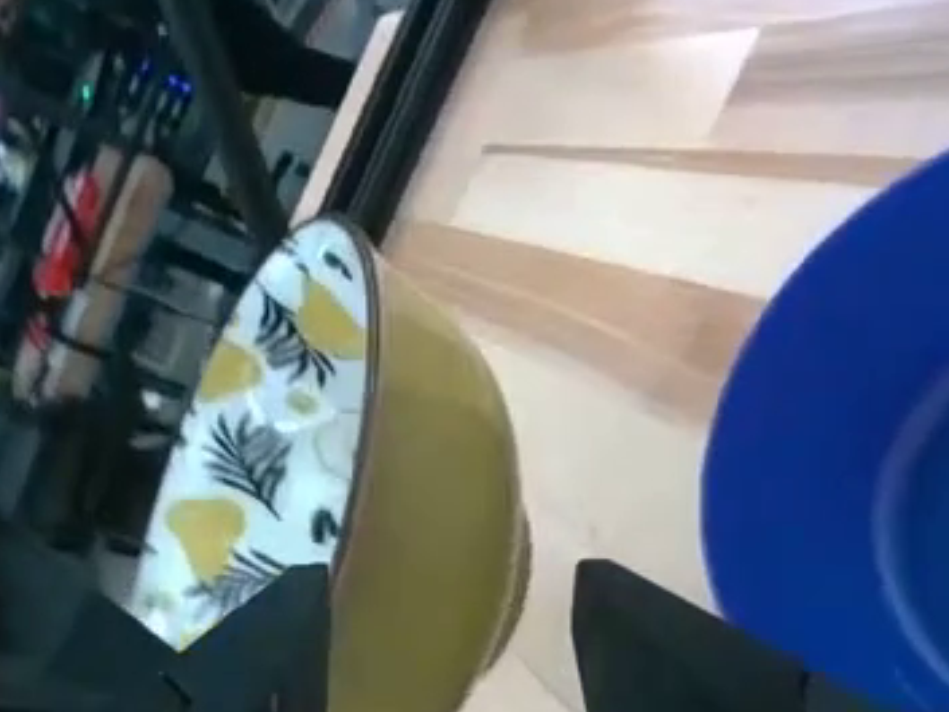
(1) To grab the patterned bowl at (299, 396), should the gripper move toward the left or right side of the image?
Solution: Left
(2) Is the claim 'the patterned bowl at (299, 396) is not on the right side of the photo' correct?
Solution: Yes
